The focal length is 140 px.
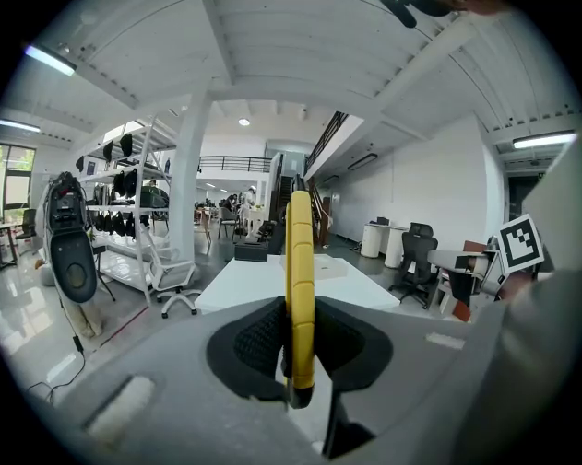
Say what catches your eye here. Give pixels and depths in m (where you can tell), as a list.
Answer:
- table [263, 278]: 0.634 m
- yellow utility knife [299, 293]

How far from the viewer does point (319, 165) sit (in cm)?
413.5

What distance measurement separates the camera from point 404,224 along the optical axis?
2363 millimetres

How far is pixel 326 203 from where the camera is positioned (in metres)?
3.501

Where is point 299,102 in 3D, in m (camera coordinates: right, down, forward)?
(0.108, -1.770, 1.464)

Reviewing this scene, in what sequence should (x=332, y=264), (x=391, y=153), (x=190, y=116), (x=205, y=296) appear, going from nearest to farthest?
(x=205, y=296), (x=332, y=264), (x=190, y=116), (x=391, y=153)

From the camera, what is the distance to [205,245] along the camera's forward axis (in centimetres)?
264.2

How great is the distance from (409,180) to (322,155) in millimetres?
2595

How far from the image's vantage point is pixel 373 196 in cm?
337.6

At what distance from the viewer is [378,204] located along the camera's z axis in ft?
10.348

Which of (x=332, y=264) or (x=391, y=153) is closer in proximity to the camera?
(x=332, y=264)

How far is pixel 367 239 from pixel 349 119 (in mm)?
2527

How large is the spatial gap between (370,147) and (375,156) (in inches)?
19.85

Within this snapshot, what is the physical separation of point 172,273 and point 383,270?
296.8 cm

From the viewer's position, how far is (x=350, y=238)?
4521 mm

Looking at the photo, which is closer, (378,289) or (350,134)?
(378,289)

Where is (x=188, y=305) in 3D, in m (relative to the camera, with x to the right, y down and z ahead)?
(-1.043, 0.750, 1.147)

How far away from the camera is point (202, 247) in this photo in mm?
2502
